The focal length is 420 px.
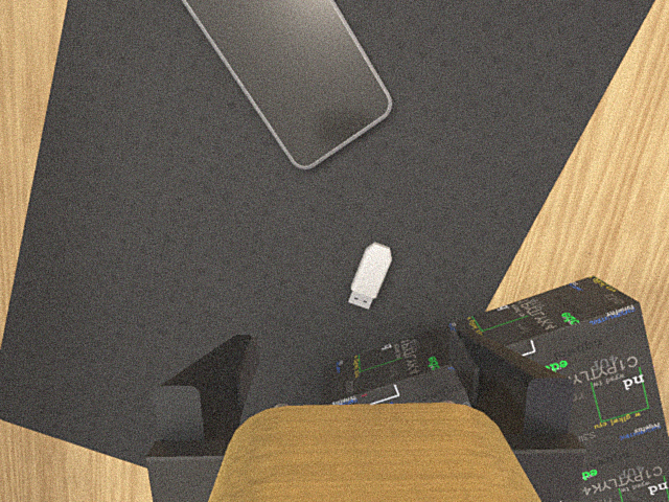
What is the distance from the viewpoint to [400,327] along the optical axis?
284mm

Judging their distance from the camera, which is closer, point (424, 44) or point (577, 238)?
point (424, 44)

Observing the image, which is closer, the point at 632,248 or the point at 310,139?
the point at 310,139

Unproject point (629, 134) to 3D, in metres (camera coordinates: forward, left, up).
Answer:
(0.248, -0.175, 0.069)

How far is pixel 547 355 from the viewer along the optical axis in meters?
0.237

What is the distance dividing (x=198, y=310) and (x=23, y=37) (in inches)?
7.46

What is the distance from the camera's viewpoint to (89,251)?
27.4 cm

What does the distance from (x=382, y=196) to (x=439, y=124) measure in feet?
0.175

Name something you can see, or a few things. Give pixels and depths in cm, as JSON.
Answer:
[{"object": "phone", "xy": [297, 71], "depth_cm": 23.4}, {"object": "plug", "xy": [370, 274], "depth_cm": 26.3}, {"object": "box", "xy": [564, 341], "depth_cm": 23.4}]

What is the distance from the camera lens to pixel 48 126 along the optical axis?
0.829 feet

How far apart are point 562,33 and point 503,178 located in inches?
3.27

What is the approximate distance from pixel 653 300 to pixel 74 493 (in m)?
0.450

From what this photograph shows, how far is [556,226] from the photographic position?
264mm

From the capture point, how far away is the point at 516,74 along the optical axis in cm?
23.9

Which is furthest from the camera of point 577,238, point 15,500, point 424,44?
point 15,500

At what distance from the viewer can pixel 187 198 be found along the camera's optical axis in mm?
263

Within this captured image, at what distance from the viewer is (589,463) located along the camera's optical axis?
256 millimetres

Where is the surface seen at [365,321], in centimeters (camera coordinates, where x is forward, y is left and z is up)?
(28.4, -2.1, -4.8)
